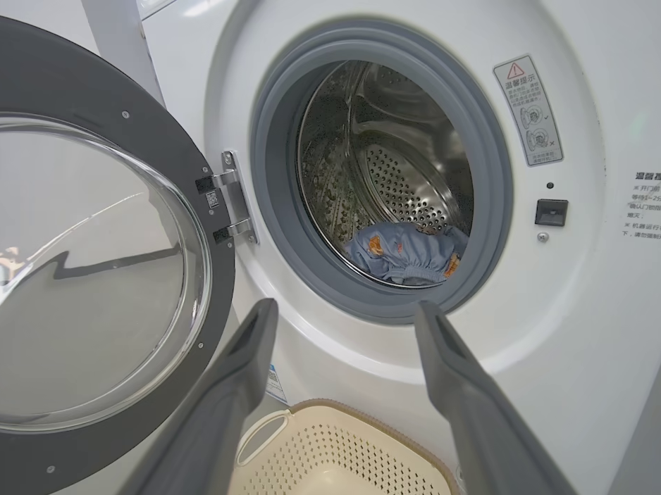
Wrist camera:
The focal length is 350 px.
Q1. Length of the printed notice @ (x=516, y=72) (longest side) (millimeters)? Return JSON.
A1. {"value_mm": 79}

